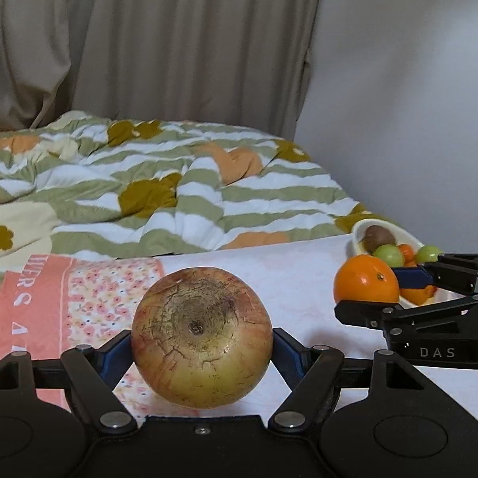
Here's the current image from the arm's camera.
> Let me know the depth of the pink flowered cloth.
28.2 cm
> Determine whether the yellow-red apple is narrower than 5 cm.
nope
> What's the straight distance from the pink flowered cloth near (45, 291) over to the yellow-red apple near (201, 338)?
23.3 cm
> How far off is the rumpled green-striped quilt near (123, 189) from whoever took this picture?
74.1 cm
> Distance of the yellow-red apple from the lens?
12.0 cm
